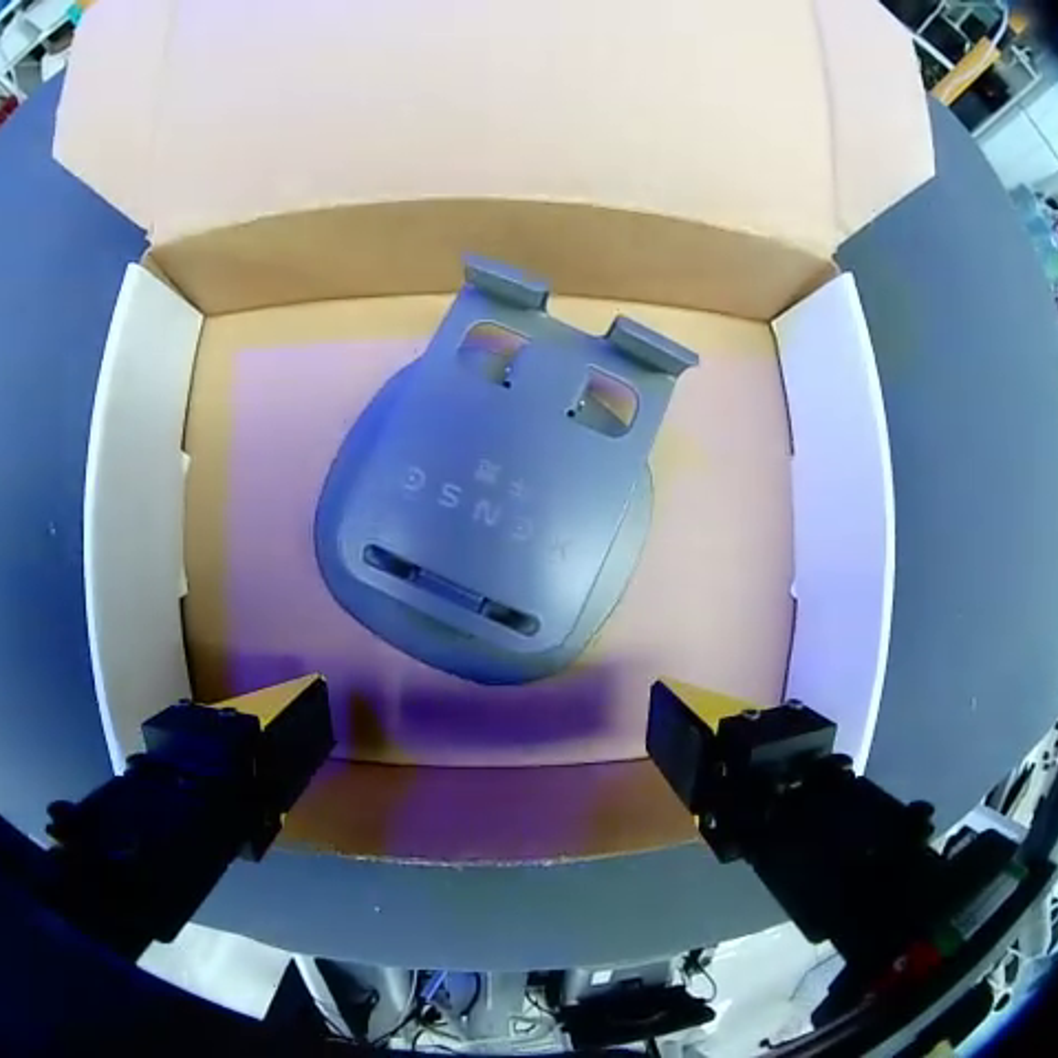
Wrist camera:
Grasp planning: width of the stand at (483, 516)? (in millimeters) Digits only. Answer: 79
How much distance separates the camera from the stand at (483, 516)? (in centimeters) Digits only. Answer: 9.8
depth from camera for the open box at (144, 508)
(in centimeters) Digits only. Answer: 10.5
